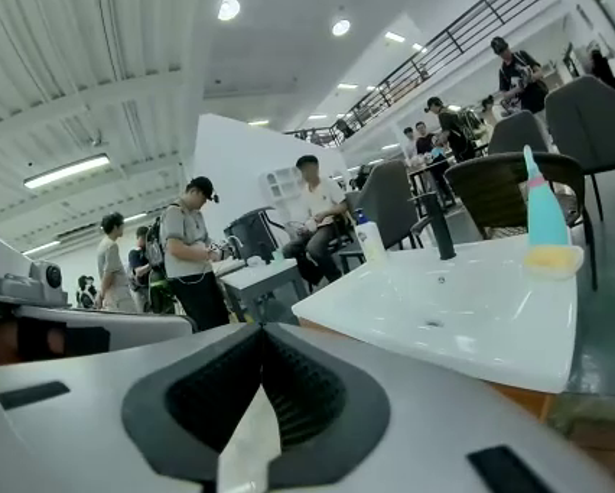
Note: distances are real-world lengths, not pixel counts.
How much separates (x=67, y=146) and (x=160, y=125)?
1.302 metres

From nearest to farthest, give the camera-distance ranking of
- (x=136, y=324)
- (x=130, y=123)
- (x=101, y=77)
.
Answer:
(x=136, y=324) < (x=101, y=77) < (x=130, y=123)

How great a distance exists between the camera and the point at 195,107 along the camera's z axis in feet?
6.388

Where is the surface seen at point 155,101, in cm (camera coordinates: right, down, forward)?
(-171.8, -166.7, 179.5)

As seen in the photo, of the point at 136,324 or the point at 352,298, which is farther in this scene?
the point at 352,298

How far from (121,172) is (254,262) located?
2.930m

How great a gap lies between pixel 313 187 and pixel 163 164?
9.342 ft

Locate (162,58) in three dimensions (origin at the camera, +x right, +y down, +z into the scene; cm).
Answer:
(-128.6, -174.4, 129.1)

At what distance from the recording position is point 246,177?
383.8 centimetres

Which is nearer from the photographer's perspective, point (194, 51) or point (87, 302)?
point (194, 51)

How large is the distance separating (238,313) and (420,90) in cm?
613.8

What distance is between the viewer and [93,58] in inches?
32.92

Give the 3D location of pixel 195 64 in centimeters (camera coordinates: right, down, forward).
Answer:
(-92.1, -158.8, 134.5)

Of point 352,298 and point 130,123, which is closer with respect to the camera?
point 352,298

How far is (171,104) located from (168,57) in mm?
781

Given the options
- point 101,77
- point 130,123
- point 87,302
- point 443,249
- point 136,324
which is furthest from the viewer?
point 87,302

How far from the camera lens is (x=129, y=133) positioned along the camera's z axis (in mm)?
2032

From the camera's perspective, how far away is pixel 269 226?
114.63 inches

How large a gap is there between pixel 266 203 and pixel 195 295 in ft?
9.134

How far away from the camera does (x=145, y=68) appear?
50.42 inches

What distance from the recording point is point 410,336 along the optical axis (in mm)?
340

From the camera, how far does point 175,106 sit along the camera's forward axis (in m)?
2.048

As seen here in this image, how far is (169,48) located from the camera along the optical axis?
122.6 centimetres
